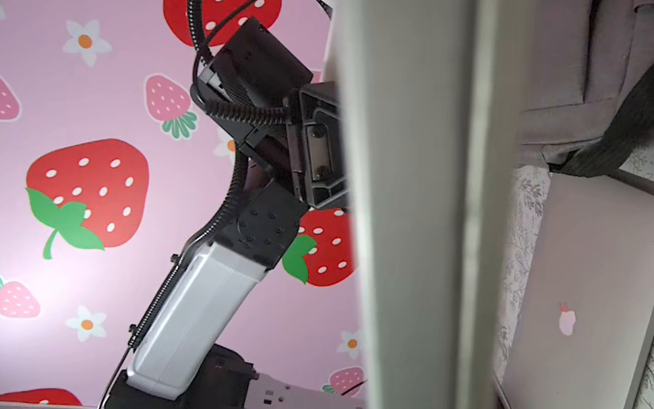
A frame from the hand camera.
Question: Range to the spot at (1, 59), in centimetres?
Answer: About 76.5 centimetres

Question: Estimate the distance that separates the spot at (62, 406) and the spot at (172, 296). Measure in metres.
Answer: About 0.672 metres

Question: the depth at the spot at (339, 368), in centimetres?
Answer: About 91.4 centimetres

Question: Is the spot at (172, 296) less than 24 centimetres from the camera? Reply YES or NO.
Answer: NO

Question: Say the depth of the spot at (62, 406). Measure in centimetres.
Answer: About 94.5 centimetres

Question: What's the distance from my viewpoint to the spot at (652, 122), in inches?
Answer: About 12.5 inches

